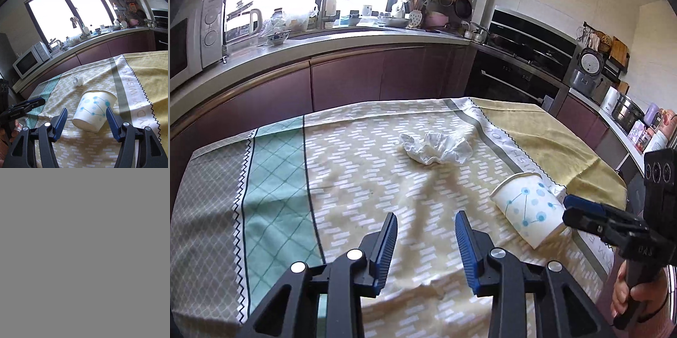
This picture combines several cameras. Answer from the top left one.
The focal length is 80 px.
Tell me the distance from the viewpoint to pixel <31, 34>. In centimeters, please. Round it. I'd estimate 84 centimeters.
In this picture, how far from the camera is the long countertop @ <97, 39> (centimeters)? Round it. 68 centimeters from the camera.
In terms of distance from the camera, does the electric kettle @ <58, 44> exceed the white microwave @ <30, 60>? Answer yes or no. Yes
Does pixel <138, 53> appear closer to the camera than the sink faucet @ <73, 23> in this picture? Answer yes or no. Yes
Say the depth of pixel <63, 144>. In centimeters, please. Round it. Around 13 centimeters.
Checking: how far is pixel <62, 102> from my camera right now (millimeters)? Estimated at 251 millimeters.
